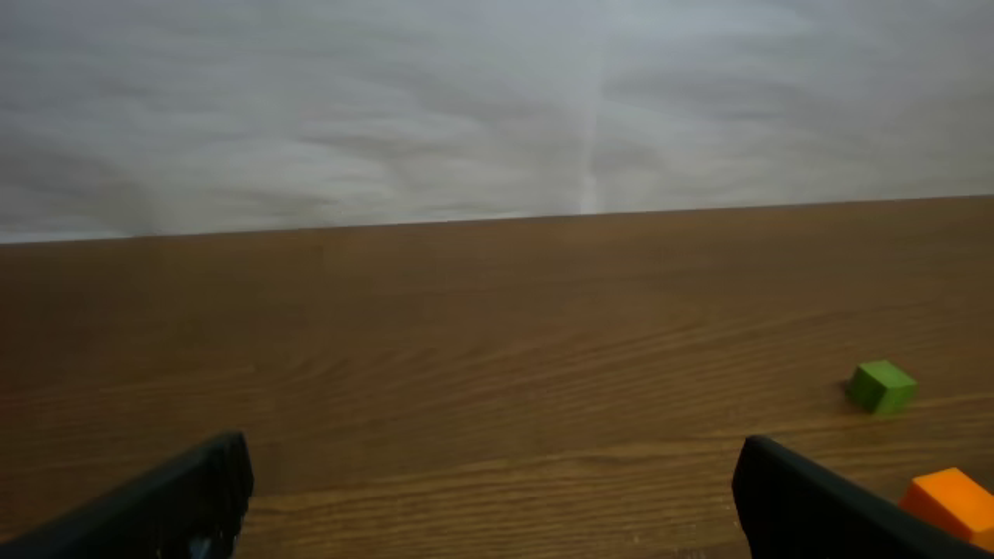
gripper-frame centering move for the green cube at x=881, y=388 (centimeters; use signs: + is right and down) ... [+27.3, +15.1]
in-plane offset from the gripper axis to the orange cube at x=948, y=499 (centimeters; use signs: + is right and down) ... [+19.0, +9.9]
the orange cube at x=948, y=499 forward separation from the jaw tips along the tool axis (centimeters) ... 8.0
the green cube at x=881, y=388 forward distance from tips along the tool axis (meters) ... 0.219
